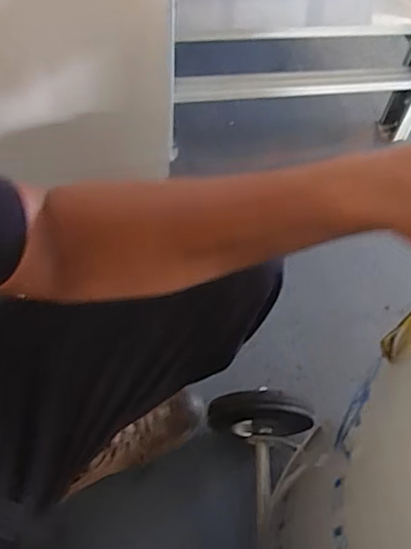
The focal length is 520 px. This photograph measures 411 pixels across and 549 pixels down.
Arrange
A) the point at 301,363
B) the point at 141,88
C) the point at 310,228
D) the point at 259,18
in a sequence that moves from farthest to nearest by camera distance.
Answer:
the point at 259,18, the point at 301,363, the point at 141,88, the point at 310,228

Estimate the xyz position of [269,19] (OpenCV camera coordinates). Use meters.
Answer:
(0.142, -0.566, 1.084)

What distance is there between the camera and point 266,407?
0.750 m

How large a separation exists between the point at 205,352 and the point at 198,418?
1.093 feet

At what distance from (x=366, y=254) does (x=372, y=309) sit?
98 mm

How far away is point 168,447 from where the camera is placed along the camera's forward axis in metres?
0.825

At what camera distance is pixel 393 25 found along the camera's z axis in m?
0.987

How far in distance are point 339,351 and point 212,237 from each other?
2.191 feet

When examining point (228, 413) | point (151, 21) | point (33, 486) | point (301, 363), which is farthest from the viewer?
point (301, 363)

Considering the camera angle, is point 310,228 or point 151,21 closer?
point 310,228

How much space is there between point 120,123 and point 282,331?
0.481 m

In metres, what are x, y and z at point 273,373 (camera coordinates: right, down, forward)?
(0.119, 0.165, 0.930)

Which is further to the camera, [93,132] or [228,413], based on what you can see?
[228,413]

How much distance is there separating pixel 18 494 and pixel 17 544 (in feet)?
0.124

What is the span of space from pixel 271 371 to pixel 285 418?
0.586 feet

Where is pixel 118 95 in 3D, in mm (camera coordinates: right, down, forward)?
(-107, -220, 624)

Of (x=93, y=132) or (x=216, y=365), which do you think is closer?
(x=216, y=365)

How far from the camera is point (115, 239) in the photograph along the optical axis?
1.073 feet

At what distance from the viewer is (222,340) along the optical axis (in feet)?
1.755

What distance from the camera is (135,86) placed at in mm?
613

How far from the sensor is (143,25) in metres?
0.550

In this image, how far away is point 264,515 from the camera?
73.7 cm

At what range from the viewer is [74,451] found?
513mm
